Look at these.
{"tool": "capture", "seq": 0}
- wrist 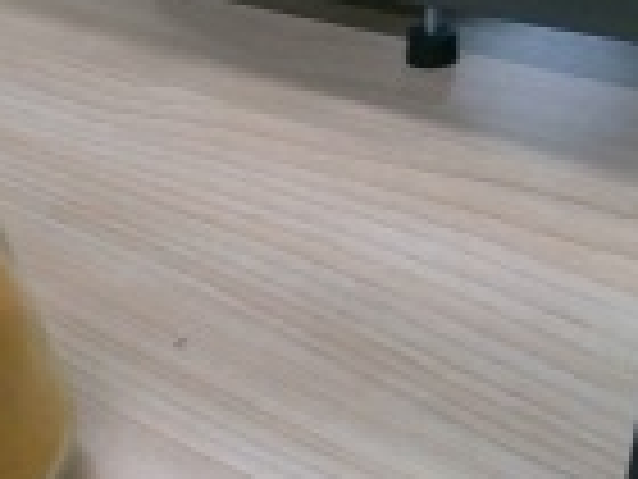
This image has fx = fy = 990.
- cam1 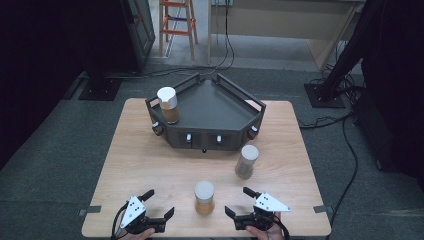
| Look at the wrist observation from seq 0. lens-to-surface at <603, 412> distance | 0.204 m |
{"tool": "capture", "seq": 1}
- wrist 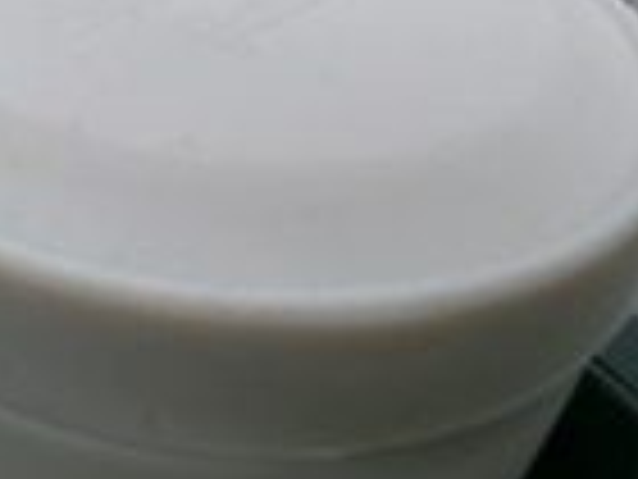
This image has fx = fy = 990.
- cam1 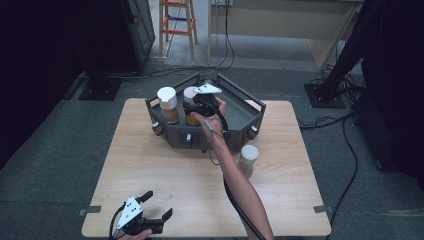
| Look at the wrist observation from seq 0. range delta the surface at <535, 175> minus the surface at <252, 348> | 0.046 m |
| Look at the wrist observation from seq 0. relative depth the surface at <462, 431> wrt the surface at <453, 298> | -0.031 m |
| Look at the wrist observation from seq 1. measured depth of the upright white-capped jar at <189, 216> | 0.054 m |
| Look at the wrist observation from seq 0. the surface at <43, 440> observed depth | 0.169 m |
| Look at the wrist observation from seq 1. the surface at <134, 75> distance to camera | 0.063 m |
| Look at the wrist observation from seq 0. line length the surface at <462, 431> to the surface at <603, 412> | 0.026 m |
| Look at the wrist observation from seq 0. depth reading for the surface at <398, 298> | 0.234 m |
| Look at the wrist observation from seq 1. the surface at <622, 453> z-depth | 0.081 m |
